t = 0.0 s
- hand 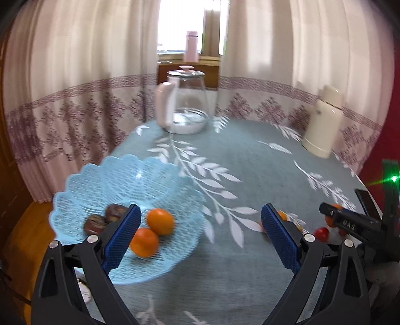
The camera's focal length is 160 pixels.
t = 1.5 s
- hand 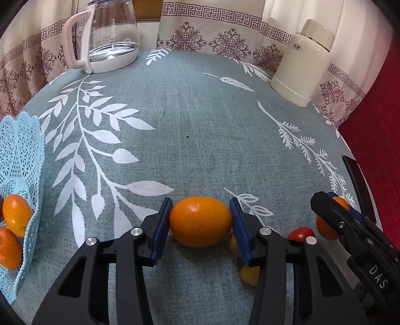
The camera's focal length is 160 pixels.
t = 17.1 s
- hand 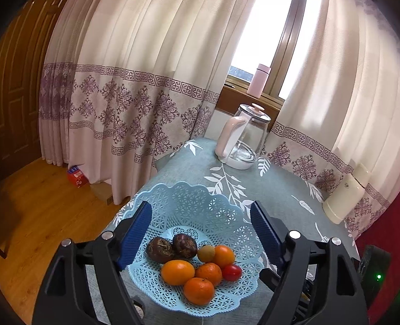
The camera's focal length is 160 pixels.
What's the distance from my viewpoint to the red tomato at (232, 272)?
18.2 cm.
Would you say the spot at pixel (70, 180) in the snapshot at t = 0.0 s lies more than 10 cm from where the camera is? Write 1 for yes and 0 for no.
1
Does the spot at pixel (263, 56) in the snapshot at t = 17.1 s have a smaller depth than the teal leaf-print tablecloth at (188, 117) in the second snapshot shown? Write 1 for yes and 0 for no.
0
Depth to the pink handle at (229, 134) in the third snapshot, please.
42.2 cm.
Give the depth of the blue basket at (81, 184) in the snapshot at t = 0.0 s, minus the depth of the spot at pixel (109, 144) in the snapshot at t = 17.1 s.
-71.3 cm.
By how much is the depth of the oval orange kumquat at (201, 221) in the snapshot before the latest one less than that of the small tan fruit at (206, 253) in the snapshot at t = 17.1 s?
10.6 cm.
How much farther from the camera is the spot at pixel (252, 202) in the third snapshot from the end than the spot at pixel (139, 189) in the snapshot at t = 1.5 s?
14.0 cm.
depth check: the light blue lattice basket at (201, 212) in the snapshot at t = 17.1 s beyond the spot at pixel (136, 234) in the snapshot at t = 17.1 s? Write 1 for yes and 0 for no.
1
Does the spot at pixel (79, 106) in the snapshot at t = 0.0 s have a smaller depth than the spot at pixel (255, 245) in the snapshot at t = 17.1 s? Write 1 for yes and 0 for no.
0
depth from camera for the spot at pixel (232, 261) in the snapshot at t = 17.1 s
20.7 cm.
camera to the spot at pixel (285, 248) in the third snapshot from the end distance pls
6.9 cm.
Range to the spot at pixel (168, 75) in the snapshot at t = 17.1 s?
62.2 cm.
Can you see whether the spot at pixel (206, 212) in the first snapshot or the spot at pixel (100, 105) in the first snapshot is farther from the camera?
The spot at pixel (100, 105) in the first snapshot.
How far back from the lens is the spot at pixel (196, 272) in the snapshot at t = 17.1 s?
18.2 cm.
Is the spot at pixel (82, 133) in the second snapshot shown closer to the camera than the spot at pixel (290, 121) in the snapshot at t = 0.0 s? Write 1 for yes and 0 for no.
1
